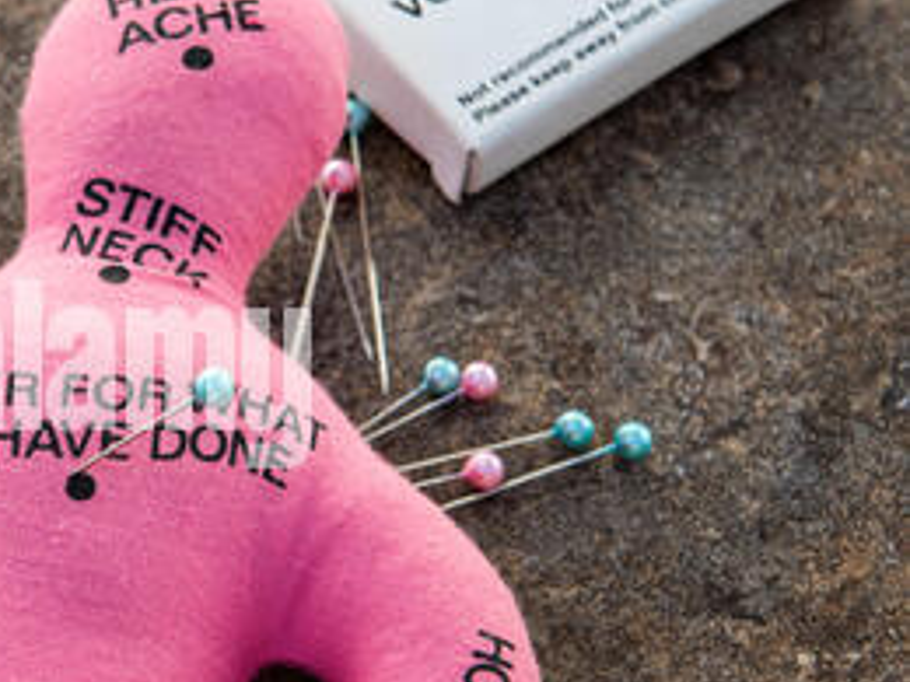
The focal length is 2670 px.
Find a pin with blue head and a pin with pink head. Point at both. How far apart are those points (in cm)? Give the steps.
Pin with blue head: at (617, 445), depth ≈ 26.9 cm
Pin with pink head: at (463, 393), depth ≈ 27.3 cm
Difference across the image ≈ 1.6 cm
Depth difference = 27.3 − 26.9 = 0.4 cm
Straight-line distance = √(difference across the image² + depth difference²) = √(1.6² + 0.4²) = 1.6 cm
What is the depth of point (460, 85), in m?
0.278
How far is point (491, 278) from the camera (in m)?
0.281
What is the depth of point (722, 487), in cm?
26.9
